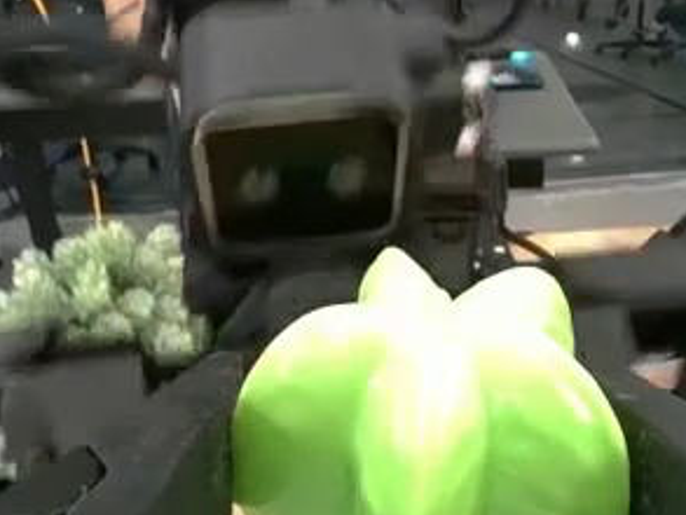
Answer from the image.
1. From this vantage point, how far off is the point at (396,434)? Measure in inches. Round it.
It's 3 in away.
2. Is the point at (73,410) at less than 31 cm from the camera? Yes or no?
yes
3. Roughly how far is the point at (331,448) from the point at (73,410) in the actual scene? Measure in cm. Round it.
Looks like 9 cm.
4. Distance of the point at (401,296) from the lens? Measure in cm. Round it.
The camera is 10 cm from the point at (401,296).
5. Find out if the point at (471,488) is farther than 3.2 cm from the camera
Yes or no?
yes
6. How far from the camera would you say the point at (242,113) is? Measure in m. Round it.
Roughly 0.15 m from the viewpoint.
